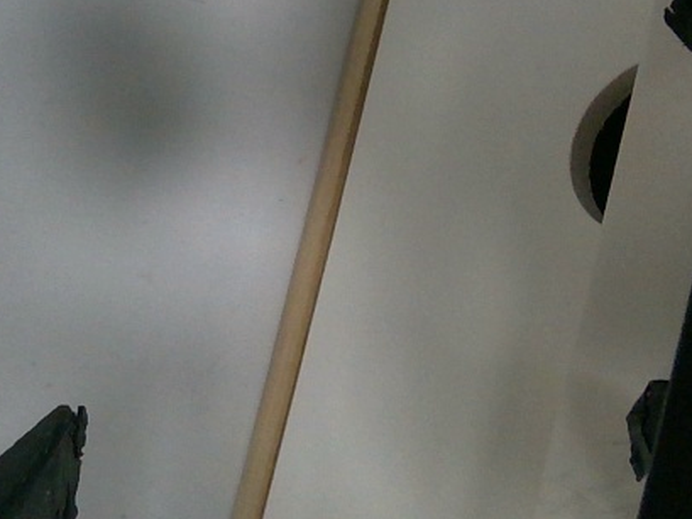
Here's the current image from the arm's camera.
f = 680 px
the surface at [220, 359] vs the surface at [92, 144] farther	the surface at [220, 359]
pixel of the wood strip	[317, 232]
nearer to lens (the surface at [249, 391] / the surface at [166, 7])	the surface at [166, 7]
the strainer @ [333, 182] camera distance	can't see any strainer
